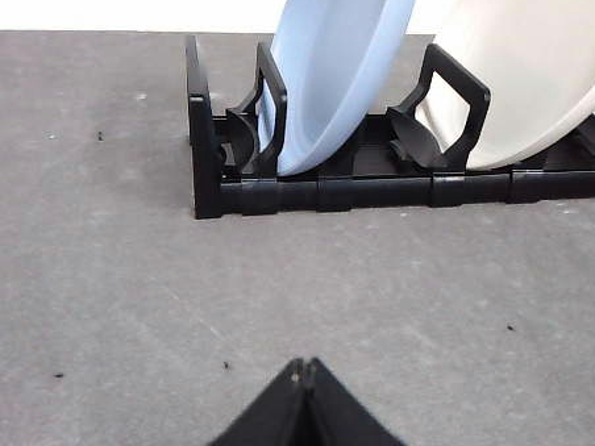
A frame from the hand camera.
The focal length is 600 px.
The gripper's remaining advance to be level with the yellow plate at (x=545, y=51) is 32.5 cm.
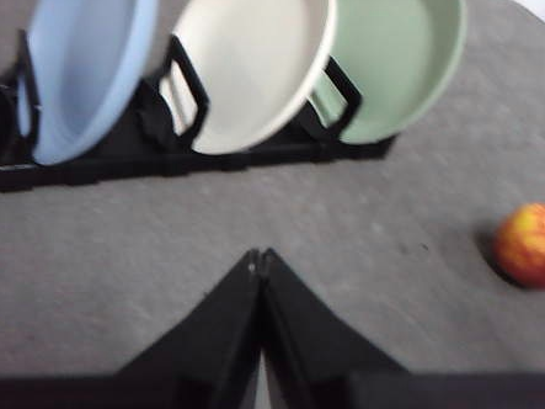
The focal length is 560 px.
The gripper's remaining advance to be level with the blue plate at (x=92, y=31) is 34.8 cm.
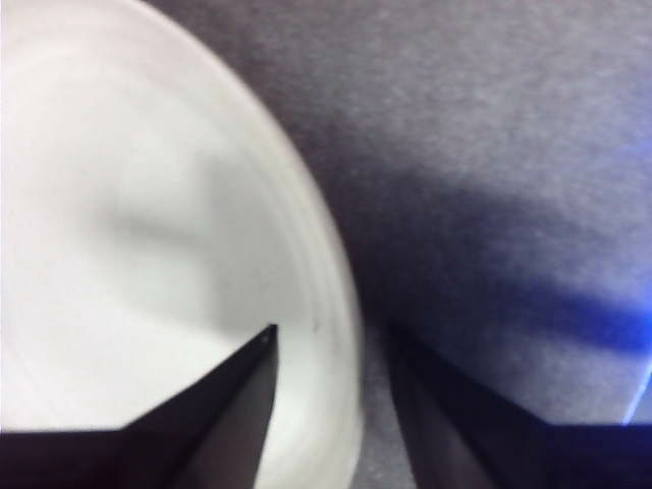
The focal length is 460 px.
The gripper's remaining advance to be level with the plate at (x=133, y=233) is 2.9 cm.
